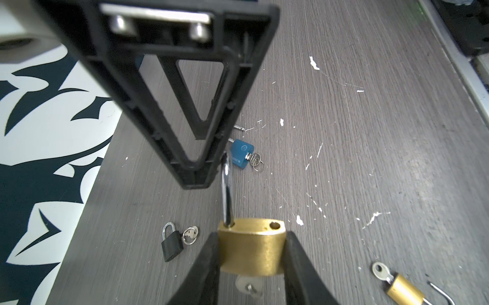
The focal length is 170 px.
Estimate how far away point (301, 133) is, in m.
0.254
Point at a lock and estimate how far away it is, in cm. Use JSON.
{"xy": [172, 246], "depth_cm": 26.0}
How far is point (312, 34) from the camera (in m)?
0.318
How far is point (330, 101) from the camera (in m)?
0.254
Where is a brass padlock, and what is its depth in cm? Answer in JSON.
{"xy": [252, 242], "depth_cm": 8.5}
